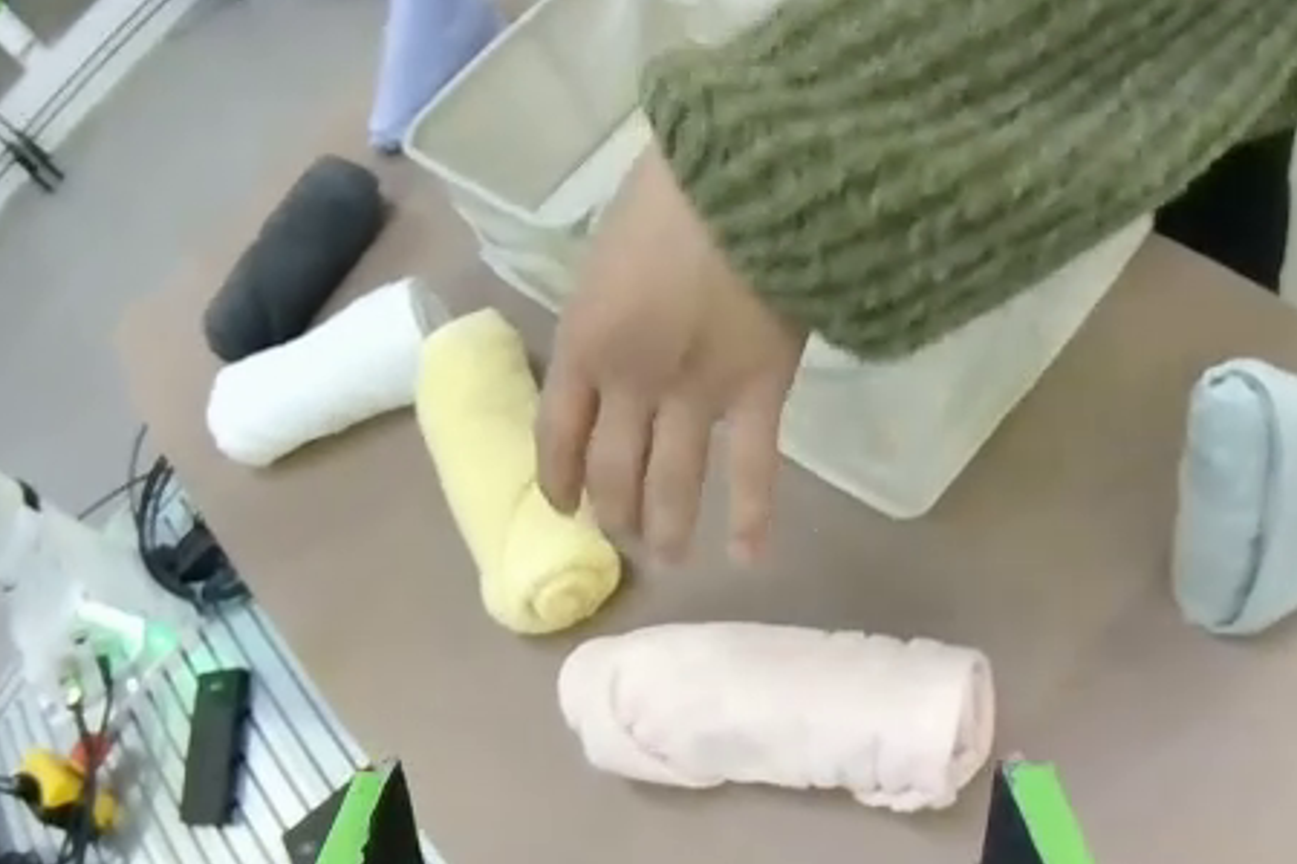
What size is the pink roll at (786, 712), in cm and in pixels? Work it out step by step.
Real size ≈ 21.8 cm
Edge pixels: (562, 690), (991, 733)
Size in the image = sqrt((991 - 562)^2 + (733 - 690)^2) = 431 px
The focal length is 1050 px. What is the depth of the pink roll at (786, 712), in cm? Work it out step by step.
Distance = focal length * real size / size in the image = 1050 * 21.8 / 431 = 53.1 cm
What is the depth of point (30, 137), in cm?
338.9
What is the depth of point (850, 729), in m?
0.475
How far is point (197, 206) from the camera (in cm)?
274.7
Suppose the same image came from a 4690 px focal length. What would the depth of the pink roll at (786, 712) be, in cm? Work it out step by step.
Distance = focal length * real size / size in the image = 4690 * 21.8 / 431 = 237.2 cm
